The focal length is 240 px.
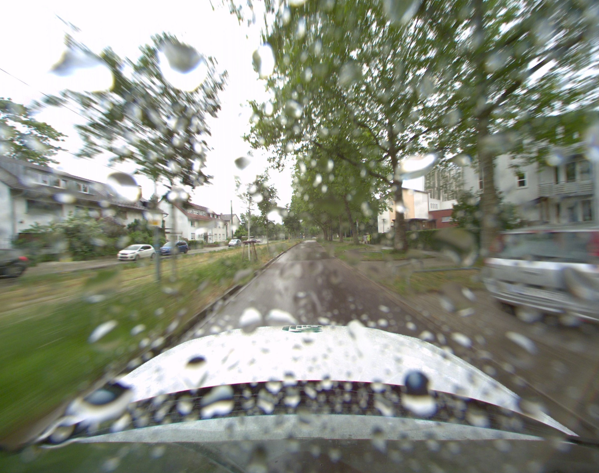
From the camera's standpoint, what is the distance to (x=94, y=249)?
867 inches

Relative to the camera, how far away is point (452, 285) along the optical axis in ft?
20.6

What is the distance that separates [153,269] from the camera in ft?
43.6

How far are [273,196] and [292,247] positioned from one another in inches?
544

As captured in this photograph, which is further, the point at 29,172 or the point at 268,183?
the point at 29,172

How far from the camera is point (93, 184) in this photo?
28.5 meters

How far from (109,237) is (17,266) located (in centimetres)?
1433

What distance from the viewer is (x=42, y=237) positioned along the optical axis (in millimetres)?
22501

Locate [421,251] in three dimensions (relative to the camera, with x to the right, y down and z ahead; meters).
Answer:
(8.49, 1.01, 16.73)

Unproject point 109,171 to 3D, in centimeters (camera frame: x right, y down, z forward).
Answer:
(-415, -140, 525)

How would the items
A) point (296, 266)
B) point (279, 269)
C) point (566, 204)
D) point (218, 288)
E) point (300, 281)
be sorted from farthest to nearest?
point (566, 204) → point (296, 266) → point (279, 269) → point (300, 281) → point (218, 288)

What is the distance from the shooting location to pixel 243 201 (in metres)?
13.3

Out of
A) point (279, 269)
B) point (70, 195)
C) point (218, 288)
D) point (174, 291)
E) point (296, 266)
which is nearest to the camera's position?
point (174, 291)

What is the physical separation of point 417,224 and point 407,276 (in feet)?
74.9

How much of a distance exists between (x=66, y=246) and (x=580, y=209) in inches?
1614

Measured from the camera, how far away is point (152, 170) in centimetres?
462

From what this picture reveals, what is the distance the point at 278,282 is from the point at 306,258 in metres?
8.80

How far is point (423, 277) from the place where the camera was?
704 centimetres

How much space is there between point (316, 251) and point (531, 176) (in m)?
18.9

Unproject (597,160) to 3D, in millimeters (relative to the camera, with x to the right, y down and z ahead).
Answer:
(20839, -5270, 16804)

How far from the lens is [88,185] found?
28.0 metres

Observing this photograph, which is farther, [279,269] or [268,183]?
[268,183]
